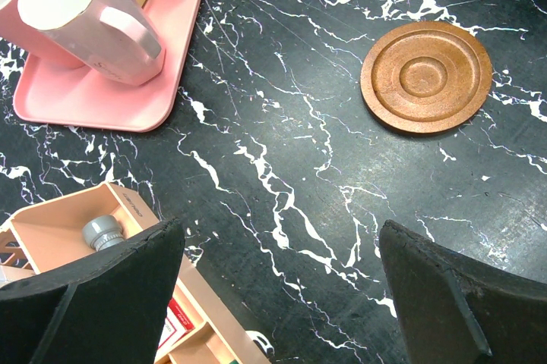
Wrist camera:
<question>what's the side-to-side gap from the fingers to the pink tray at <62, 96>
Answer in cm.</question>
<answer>Left: 26.7 centimetres.</answer>
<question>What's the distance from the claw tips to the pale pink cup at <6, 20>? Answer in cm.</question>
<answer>34.8 centimetres.</answer>
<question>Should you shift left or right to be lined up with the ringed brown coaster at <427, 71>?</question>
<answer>Right.</answer>
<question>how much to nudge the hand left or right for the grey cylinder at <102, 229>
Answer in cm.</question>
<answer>Left: 17.0 centimetres.</answer>
